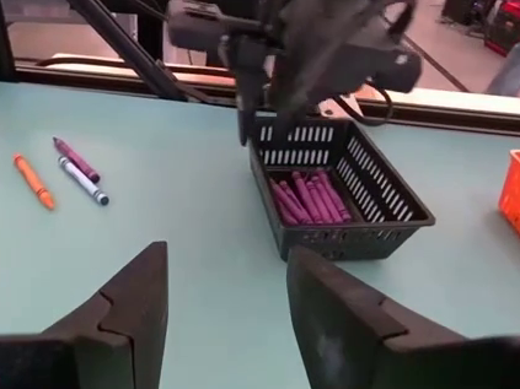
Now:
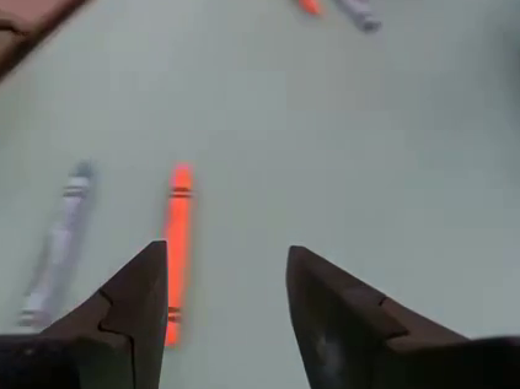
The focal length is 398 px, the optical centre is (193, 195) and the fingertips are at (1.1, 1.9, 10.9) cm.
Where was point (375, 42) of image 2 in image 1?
[112, 212]
